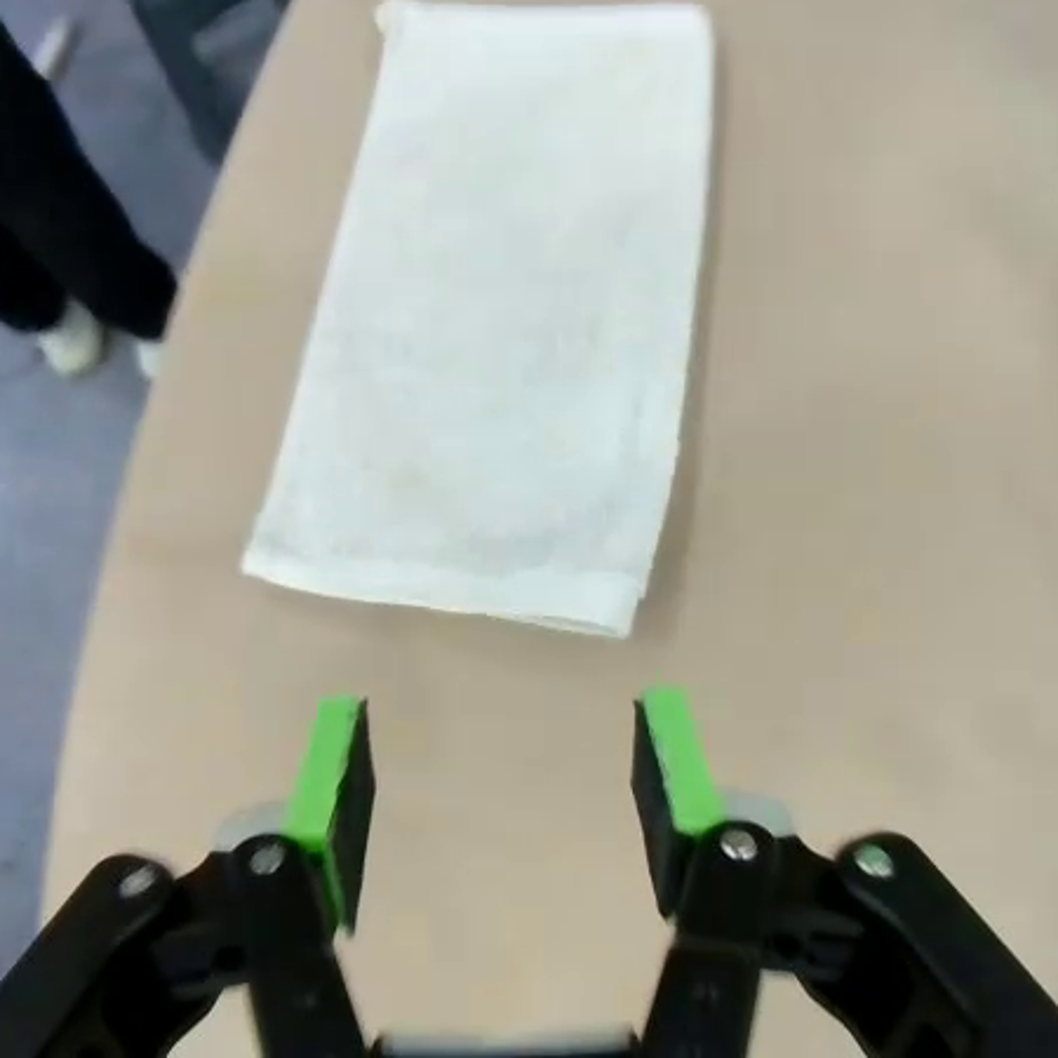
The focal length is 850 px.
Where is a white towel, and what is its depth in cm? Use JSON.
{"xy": [476, 459], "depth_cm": 39.3}
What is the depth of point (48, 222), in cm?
97.4
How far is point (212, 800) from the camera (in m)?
0.375
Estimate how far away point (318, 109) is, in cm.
45.1
